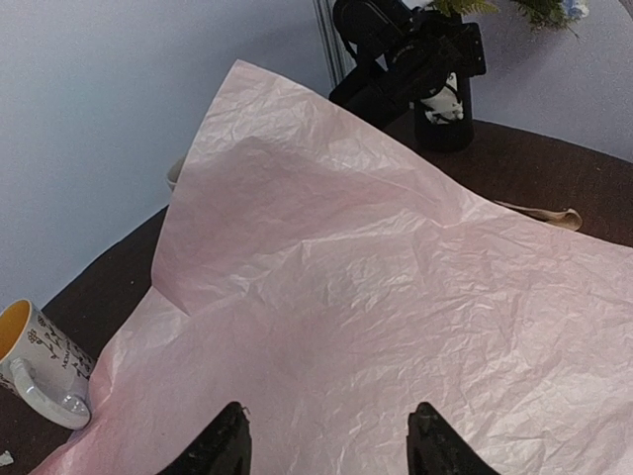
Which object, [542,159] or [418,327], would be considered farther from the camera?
[542,159]

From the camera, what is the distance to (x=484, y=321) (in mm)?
261

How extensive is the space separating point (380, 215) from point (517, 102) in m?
0.432

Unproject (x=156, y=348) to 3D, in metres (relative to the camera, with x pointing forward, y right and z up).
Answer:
(0.315, -0.180, -0.108)

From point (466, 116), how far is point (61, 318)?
0.677m

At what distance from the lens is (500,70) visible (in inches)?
19.84

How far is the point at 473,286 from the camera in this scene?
28.9 centimetres

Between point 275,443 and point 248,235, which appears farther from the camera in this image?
point 248,235

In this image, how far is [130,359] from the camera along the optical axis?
0.304 metres

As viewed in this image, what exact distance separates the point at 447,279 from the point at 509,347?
90 mm

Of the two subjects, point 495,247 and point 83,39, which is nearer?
point 495,247

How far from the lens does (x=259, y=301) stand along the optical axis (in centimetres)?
33.2

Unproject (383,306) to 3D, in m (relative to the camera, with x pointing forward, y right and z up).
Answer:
(0.299, 0.054, -0.054)

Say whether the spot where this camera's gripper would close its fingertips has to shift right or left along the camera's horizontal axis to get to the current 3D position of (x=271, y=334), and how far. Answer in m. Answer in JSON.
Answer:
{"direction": "left", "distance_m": 0.051}

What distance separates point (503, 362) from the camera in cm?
23.0

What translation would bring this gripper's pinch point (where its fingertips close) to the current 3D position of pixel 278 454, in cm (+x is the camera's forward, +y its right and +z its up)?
(12.4, -3.6, -10.3)

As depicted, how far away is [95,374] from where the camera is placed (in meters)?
0.268

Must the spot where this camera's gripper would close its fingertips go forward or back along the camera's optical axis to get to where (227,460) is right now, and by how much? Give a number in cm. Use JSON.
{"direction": "back", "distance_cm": 2.0}

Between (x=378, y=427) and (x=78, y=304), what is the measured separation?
0.451m

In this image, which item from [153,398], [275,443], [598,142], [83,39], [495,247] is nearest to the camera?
[275,443]

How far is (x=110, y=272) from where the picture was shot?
1.447 feet

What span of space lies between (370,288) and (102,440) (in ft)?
1.015

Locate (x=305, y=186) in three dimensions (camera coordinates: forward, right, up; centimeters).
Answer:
(30.2, -1.8, 5.6)

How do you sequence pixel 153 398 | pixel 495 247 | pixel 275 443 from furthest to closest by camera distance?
pixel 495 247
pixel 153 398
pixel 275 443

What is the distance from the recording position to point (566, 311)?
24.5 centimetres

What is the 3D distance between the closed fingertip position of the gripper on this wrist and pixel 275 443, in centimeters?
16.9

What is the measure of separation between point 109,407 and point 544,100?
2.586 feet
